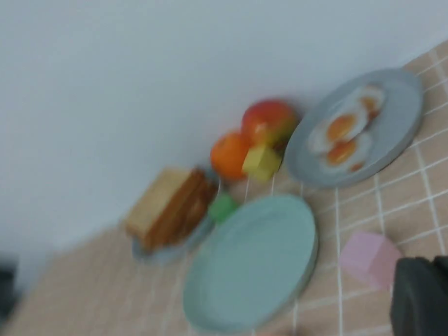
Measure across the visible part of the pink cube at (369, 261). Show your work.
Actual size ≈ 4.5 cm
Edges: (360, 280), (382, 235)
Size in the image = √((382 − 360)² + (280 − 235)²) = 50 px
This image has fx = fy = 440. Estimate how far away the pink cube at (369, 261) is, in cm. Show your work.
Depth = focal length × actual size / size in the image = 440 × 4.5 / 50 = 39.6 cm
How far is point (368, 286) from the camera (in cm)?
39.2
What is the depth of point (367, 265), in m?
0.373
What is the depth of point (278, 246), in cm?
49.0
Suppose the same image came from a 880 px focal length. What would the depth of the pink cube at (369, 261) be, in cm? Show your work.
Depth = focal length × actual size / size in the image = 880 × 4.5 / 50 = 79.2 cm
